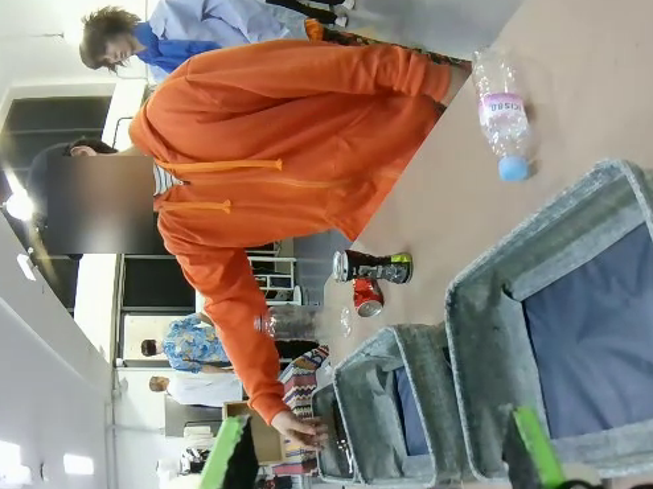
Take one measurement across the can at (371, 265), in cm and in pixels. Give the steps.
Actual span ≈ 13.3 cm
Endpoints: (333, 265), (411, 267)
Span in the image = sqrt((411 - 333)^2 + (267 - 265)^2) = 78 px
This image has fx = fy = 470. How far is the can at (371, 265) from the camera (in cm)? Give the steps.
Depth = focal length * actual span / span in the image = 470 * 13.3 / 78 = 80.1 cm
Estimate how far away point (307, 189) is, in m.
1.023
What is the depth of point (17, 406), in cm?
254.9
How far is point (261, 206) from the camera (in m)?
1.027
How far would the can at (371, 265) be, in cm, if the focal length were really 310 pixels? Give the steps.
Depth = focal length * actual span / span in the image = 310 * 13.3 / 78 = 52.9 cm
